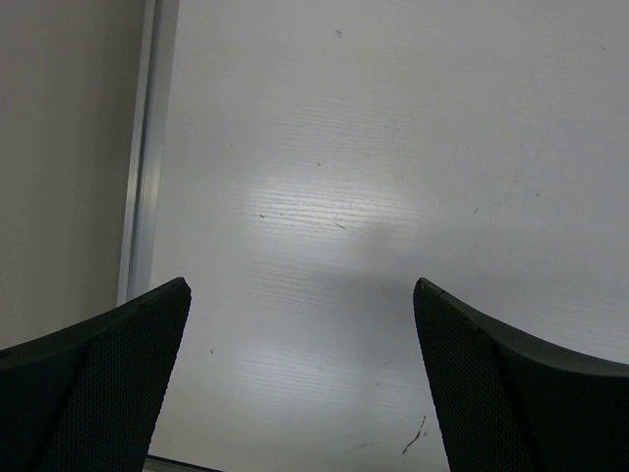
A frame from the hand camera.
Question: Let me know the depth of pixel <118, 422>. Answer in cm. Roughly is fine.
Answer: 10 centimetres

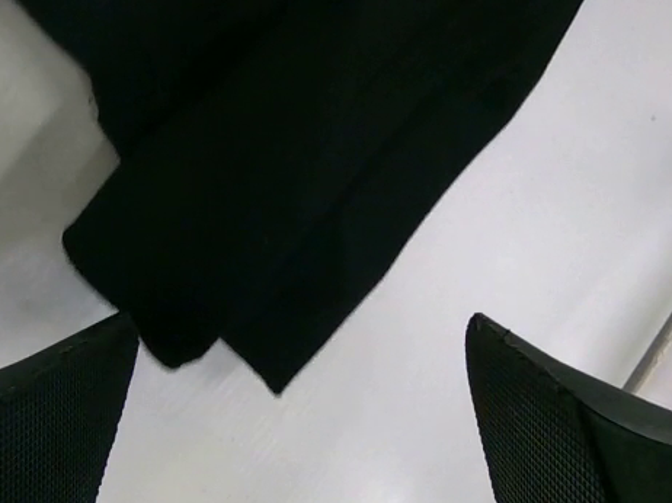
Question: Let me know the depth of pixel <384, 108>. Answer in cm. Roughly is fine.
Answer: 20 centimetres

